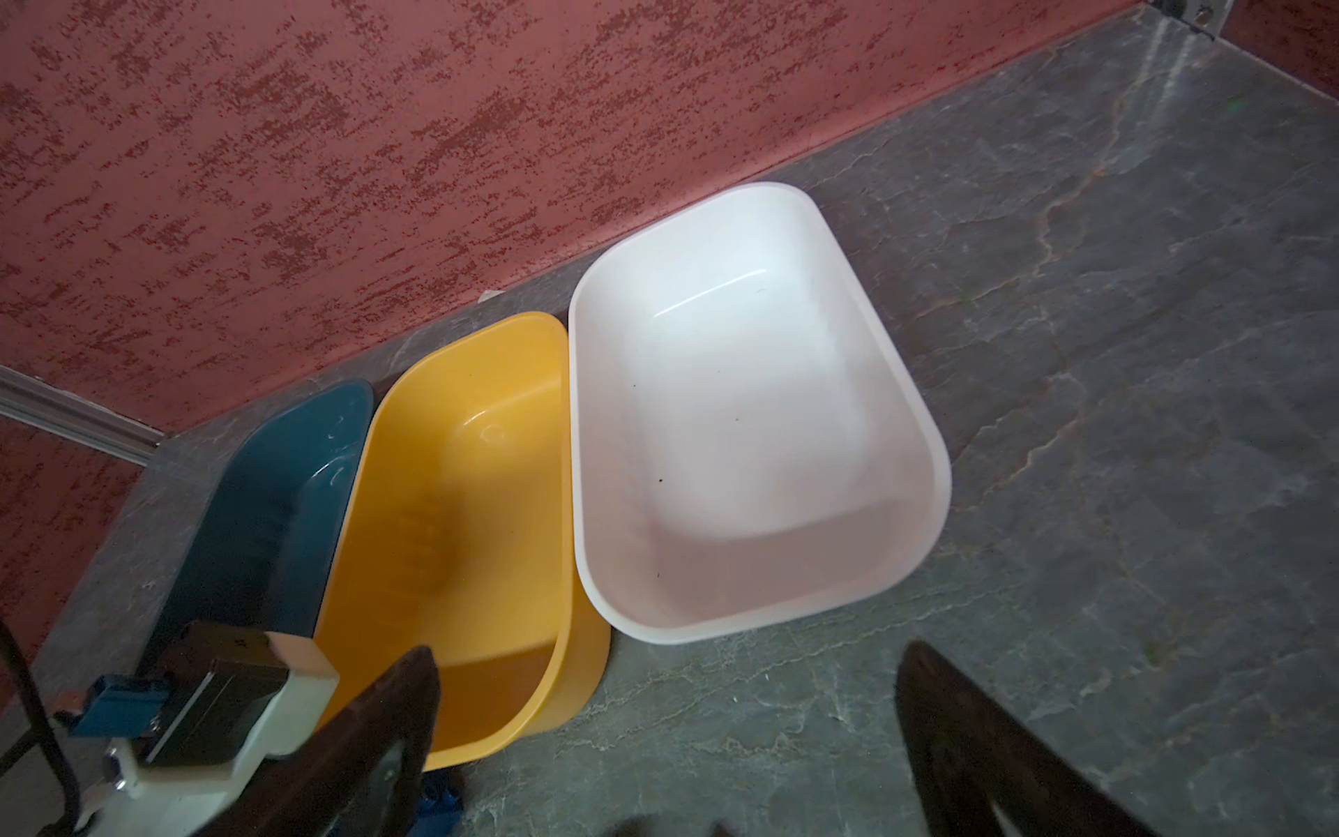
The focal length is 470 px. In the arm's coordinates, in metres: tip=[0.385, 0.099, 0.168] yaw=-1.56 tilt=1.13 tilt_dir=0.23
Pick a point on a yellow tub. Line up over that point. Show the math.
Yellow tub: pixel (453, 573)
Where the gripper would land: (803, 721)
Offset right in the picture ≈ -0.218 m
Offset up in the picture ≈ 0.085 m
Picture right, in the arm's axes = (cos(yaw), sin(yaw)) = (cos(-1.56), sin(-1.56)) = (0.011, -1.000)
Picture up, in the arm's axes = (-sin(yaw), cos(yaw)) = (1.000, 0.011)
Move = offset right × picture right + offset up × picture up = -0.218 × (0.011, -1.000) + 0.085 × (1.000, 0.011) = (0.083, 0.219) m
New position = tip + move = (0.385, 0.099) + (0.083, 0.219) = (0.468, 0.318) m
Distance to move = √(0.083² + 0.219²) = 0.234 m
Lined up before moving (within 0.02 m)? 0.234 ≥ 0.02, so no
